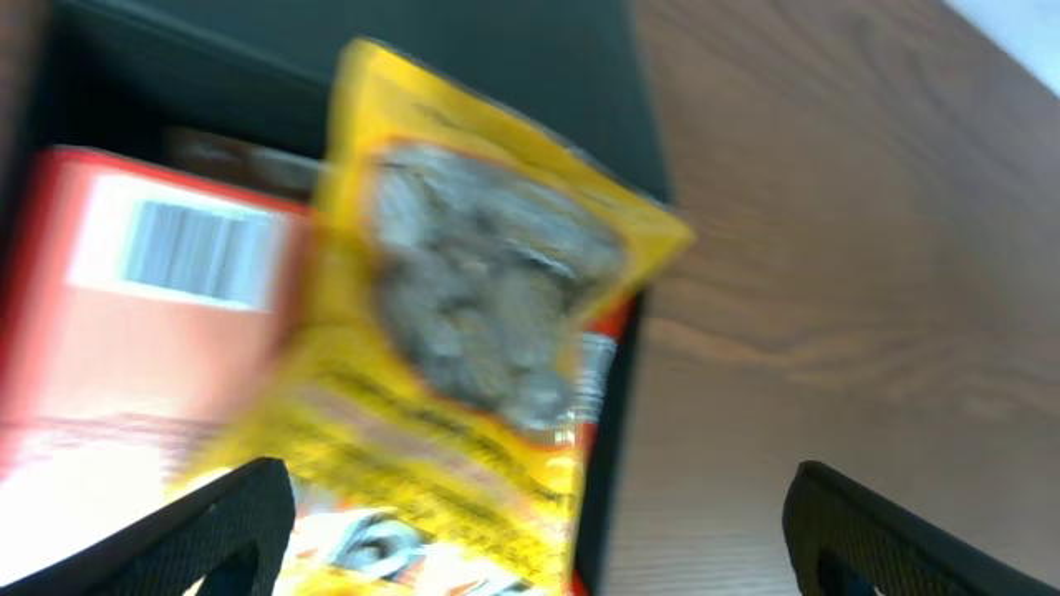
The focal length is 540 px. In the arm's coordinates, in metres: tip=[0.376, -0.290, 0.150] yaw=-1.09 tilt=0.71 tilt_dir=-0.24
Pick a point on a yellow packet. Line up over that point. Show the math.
Yellow packet: at (487, 245)
Where the gripper would land: (399, 418)
Offset right in the picture ≈ 0.022 m
Offset up in the picture ≈ 0.054 m
Picture right, in the arm's axes = (cos(yaw), sin(yaw)) = (cos(-1.09), sin(-1.09)) = (0.462, -0.887)
Picture up, in the arm's axes = (-sin(yaw), cos(yaw)) = (0.887, 0.462)
Move = offset right × picture right + offset up × picture up = 0.022 × (0.462, -0.887) + 0.054 × (0.887, 0.462) = (0.058, 0.005) m
Goal = tip + move = (0.376, -0.290) + (0.058, 0.005) = (0.434, -0.285) m
Distance to move = √(0.058² + 0.005²) = 0.058 m
Lined up to begin with (within 0.02 m)? 0.058 ≥ 0.02, so no
